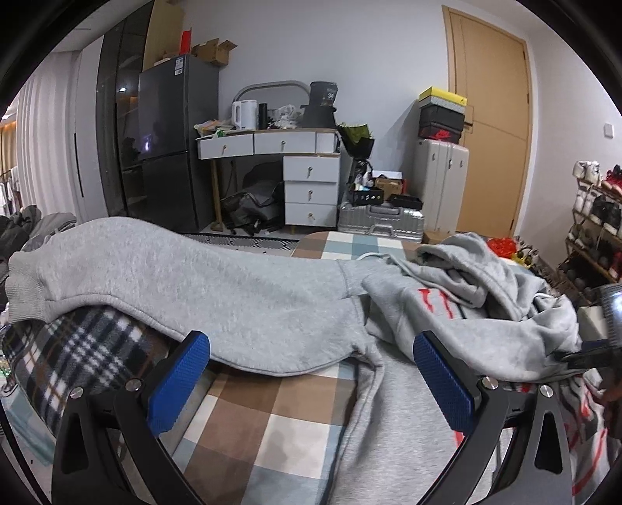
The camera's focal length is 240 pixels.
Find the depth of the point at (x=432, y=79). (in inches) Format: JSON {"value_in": 49.1}
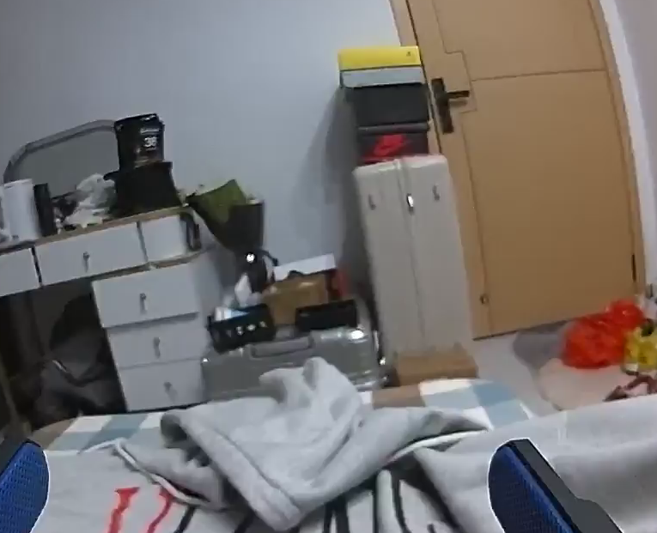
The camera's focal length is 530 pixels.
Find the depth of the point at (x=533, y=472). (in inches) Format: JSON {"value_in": 3.8}
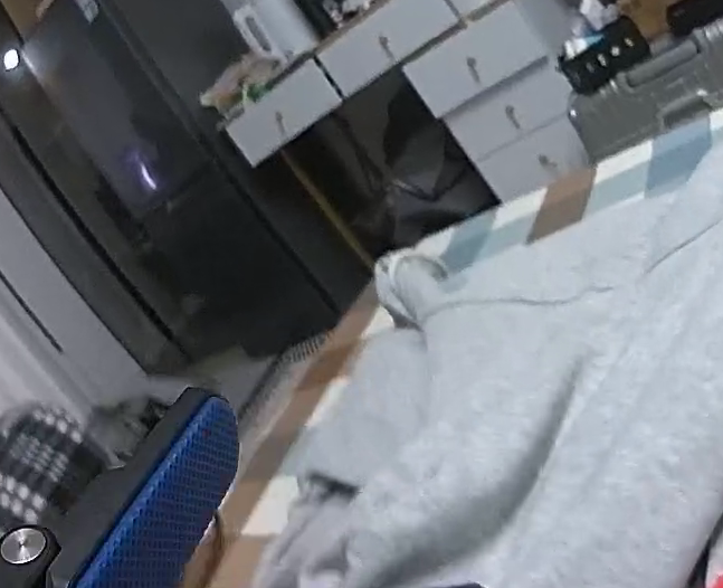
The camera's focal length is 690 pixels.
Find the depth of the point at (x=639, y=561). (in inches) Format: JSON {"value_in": 8.3}
